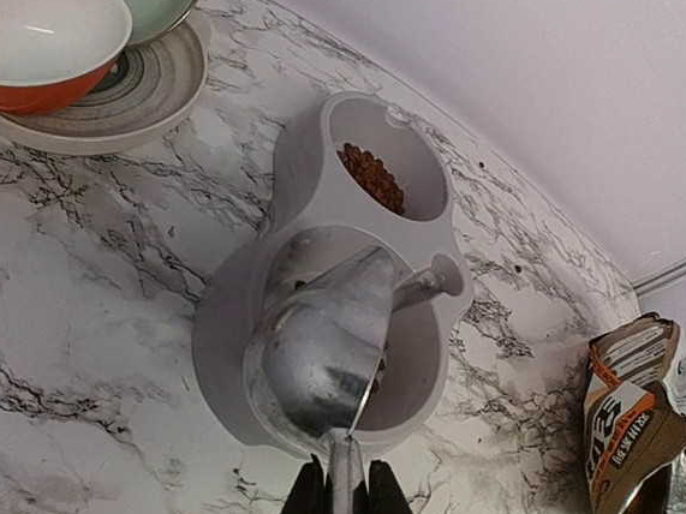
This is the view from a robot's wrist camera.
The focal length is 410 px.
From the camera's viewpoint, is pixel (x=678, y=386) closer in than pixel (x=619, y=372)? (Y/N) Y
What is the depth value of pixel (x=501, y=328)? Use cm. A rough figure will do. About 39 centimeters
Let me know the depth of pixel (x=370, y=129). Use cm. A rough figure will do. About 36 centimeters
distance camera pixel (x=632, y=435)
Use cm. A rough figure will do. About 28 centimeters
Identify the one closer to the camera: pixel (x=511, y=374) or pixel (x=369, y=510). Pixel (x=369, y=510)
